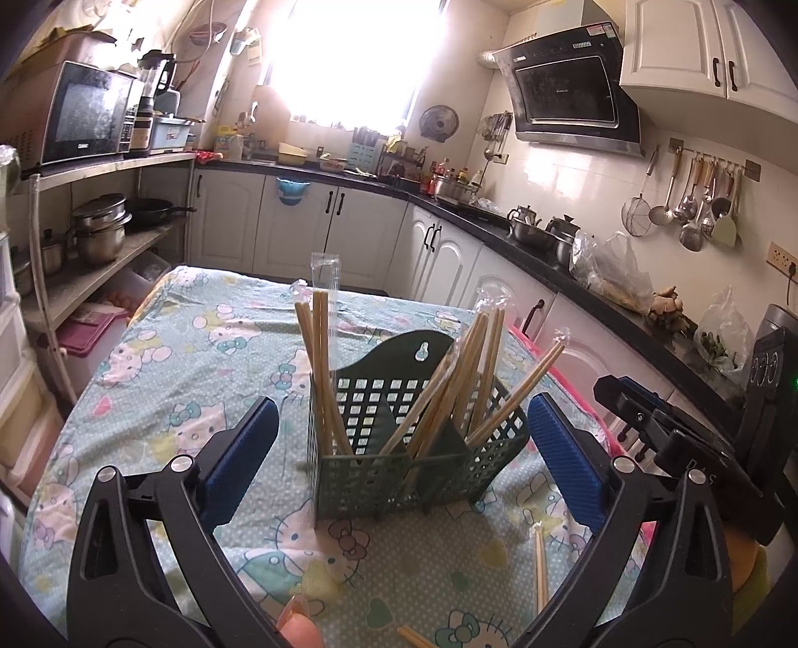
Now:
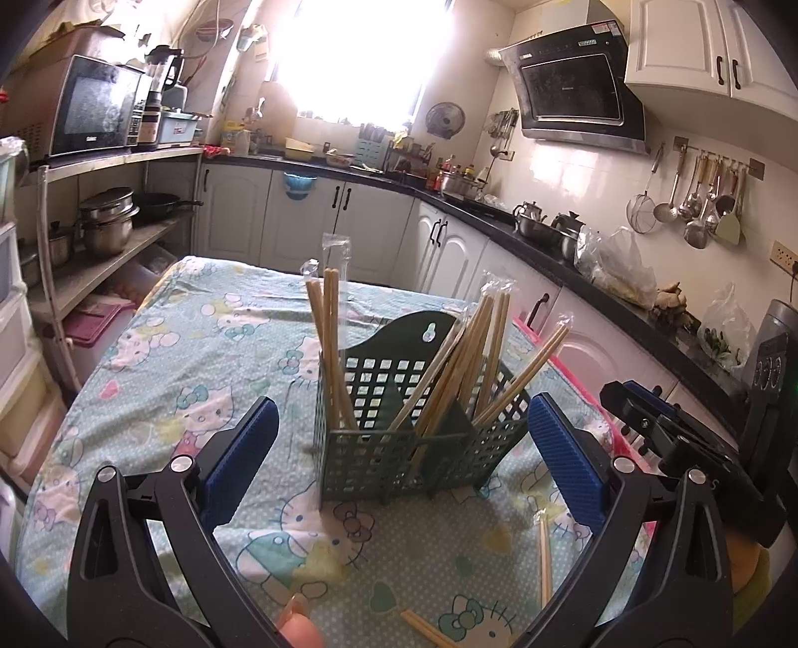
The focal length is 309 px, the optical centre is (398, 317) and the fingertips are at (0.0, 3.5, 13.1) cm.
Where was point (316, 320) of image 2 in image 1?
[306, 341]
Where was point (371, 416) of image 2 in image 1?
[364, 435]
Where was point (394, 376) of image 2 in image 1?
[386, 395]
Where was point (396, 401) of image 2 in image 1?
[389, 420]
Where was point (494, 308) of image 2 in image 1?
[488, 326]
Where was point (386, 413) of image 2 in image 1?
[379, 431]
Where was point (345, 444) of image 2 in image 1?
[338, 468]
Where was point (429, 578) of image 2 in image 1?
[424, 593]
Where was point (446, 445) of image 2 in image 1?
[440, 465]
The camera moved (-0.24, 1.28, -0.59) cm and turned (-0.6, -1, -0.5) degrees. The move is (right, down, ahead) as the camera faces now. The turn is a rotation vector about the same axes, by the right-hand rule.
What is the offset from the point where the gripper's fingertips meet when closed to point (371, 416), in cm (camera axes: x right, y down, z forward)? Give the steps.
In image 1: (364, 435)
Lens distortion: too large to triangulate
Depth by eye ≈ 28.1 cm
Right of the camera ≈ -2.5 cm
Down from the camera ≈ 9.4 cm
From the fingertips = (right, down, depth) - fingertips = (-2.5, 9.4, 28.1) - (0.0, 3.5, 13.1) = (-2.5, 5.9, 15.0) cm
Would closing now pinch that exact spot? no
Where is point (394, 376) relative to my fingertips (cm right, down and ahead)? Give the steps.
In image 1: (386, 395)
Lens distortion: too large to triangulate
Depth by eye ≈ 25.9 cm
Right of the camera = (x - centre x) · depth / focal length = (394 - 398) · 25.9 / 309 = -0.3 cm
Down from the camera = (y - centre y) · depth / focal length = (376 - 317) · 25.9 / 309 = 4.9 cm
From the fingertips = (right, down, depth) - fingertips = (-0.3, 4.9, 25.9) - (0.0, 3.5, 13.1) = (-0.3, 1.4, 12.8) cm
Would closing now pinch that exact spot? no
